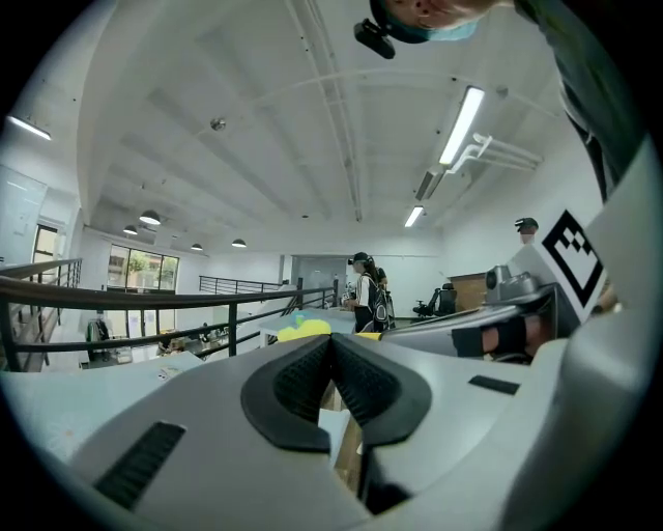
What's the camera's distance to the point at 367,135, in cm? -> The point at 367,135 has a depth from the camera of 221.5 centimeters.
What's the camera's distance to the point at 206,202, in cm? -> The point at 206,202 has a depth from the camera of 415.1 centimeters.
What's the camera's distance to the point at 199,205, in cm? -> The point at 199,205 has a depth from the camera of 421.7 centimeters.
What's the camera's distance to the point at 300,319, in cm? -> The point at 300,319 has a depth from the camera of 137.2 centimeters.
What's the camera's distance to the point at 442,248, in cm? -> The point at 442,248 has a depth from the camera of 472.8 centimeters.
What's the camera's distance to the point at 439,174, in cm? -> The point at 439,174 has a depth from the camera of 214.6 centimeters.
